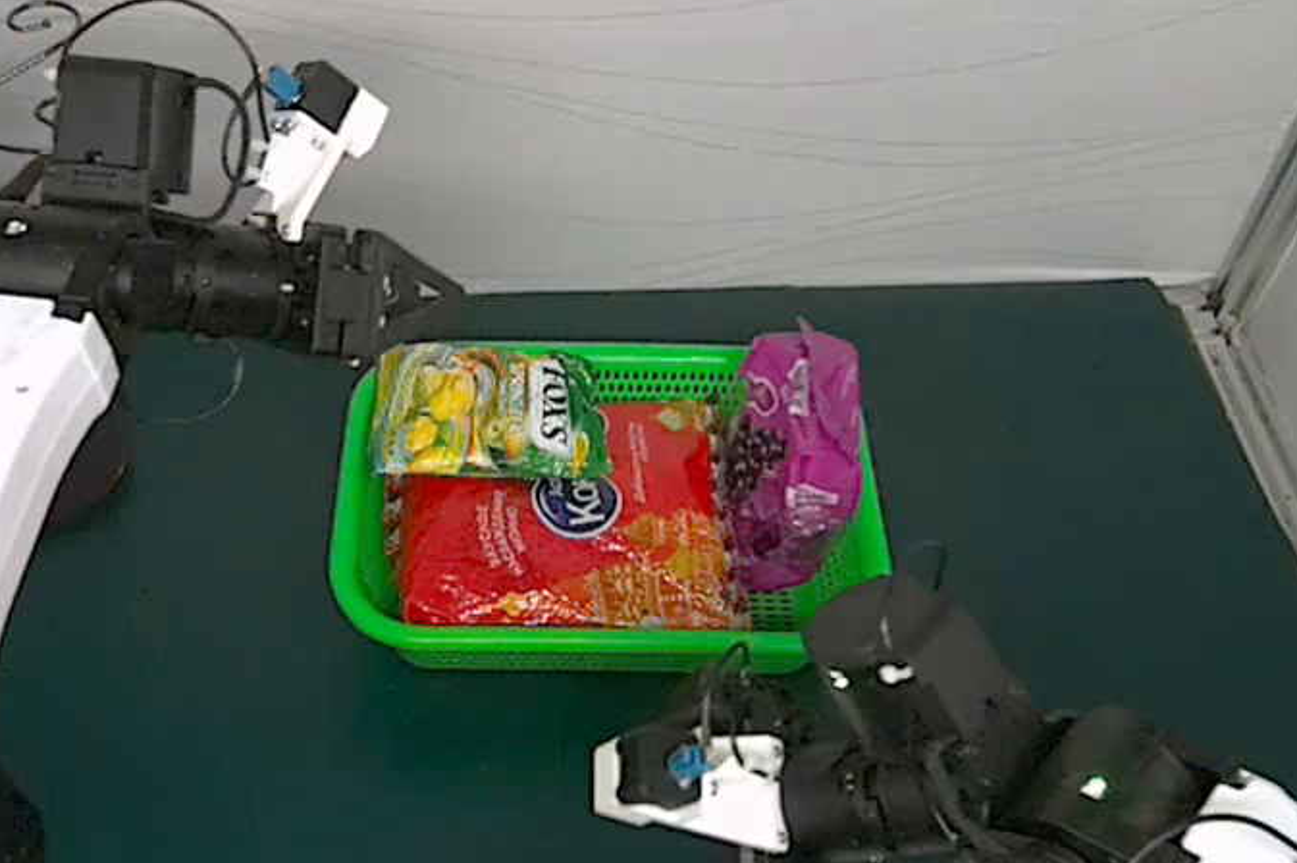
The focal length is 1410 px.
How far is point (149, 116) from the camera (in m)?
0.654
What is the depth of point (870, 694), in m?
0.591
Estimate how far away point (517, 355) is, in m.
1.050
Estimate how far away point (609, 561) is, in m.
0.964
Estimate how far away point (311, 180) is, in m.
0.716
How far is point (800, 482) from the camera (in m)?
0.956
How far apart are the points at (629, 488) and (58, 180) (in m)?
0.473
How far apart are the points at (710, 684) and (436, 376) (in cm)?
39.4
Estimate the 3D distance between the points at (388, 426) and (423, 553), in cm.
10.4
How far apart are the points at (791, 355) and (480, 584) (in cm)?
27.0
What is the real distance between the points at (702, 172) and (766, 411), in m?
0.283
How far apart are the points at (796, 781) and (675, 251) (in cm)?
67.4
